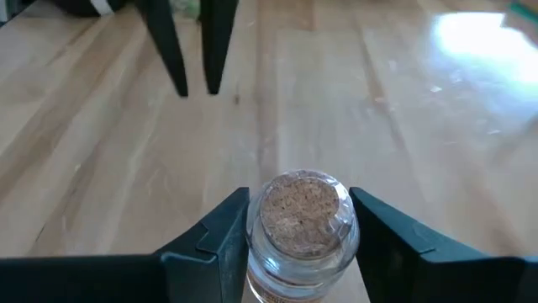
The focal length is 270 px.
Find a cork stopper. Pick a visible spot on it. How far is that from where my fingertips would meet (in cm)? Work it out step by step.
Where the fingertips would meet: pixel (300, 200), depth ≈ 10.9 cm
Cork stopper: pixel (303, 227), depth ≈ 8.3 cm
Ahead = object depth - fingertip depth = 8.3 - 10.9 = -2.6 cm
Right of the fingertips ≈ -0.1 cm
Down from the fingertips ≈ 0.4 cm
Total distance = sqrt(ahead^2 + right^2 + down^2) = sqrt((-2.6)^2 + (-0.1)^2 + 0.4^2) = 2.6 cm
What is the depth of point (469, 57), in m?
0.26
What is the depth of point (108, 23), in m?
0.28
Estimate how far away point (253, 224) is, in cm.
8.7
